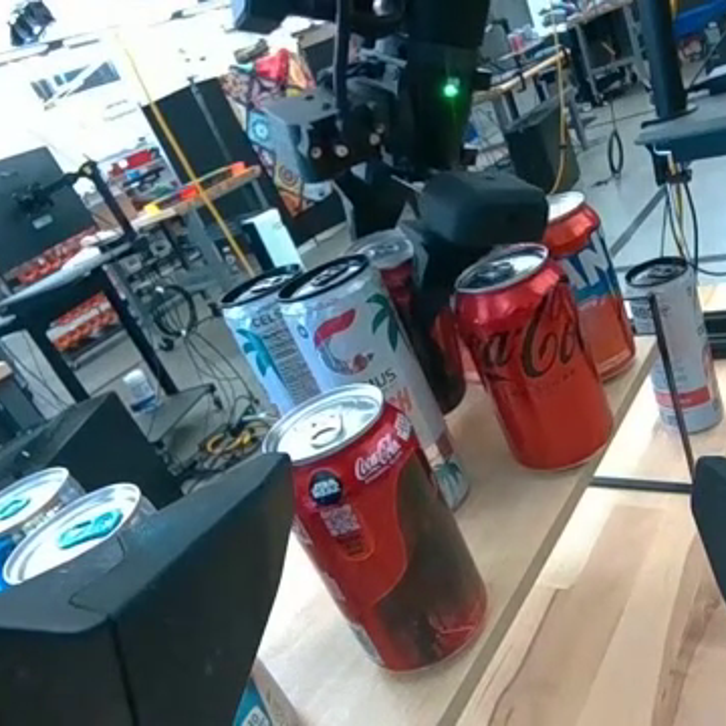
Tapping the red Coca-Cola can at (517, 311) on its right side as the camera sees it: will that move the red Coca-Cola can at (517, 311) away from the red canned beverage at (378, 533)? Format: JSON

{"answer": "no"}

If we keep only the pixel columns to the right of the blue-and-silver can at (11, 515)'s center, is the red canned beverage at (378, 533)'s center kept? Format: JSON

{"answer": "yes"}

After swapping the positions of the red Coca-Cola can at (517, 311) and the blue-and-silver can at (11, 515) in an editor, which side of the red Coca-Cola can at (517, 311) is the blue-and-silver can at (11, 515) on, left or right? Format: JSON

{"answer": "right"}

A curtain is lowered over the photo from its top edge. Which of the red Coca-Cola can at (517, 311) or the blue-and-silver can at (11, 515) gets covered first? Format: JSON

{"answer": "the red Coca-Cola can"}

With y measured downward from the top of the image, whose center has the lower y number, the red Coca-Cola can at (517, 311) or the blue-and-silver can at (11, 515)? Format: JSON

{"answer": "the red Coca-Cola can"}

